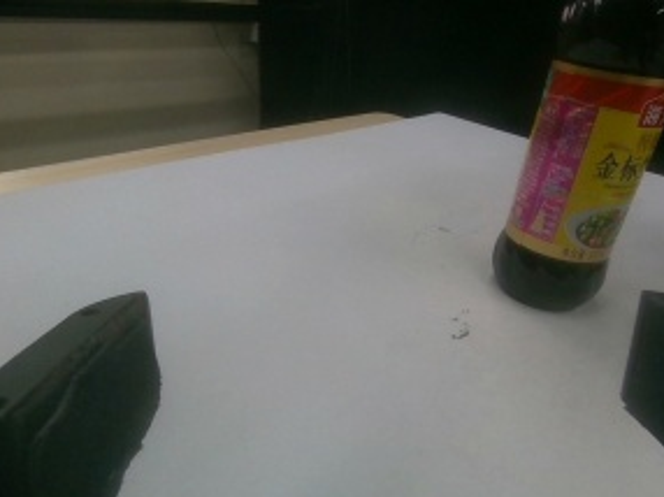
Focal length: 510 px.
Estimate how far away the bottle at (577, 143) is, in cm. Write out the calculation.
Physical size ≈ 5.9 cm
Edges: (531, 131), (648, 163)
Size in the image = √((648 - 531)² + (163 - 131)²) = 121 px
Depth = focal length × physical size / size in the image = 510 × 5.9 / 121 = 24.9 cm
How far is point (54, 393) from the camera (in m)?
0.063
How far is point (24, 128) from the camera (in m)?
1.340
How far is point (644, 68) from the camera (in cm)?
22.8
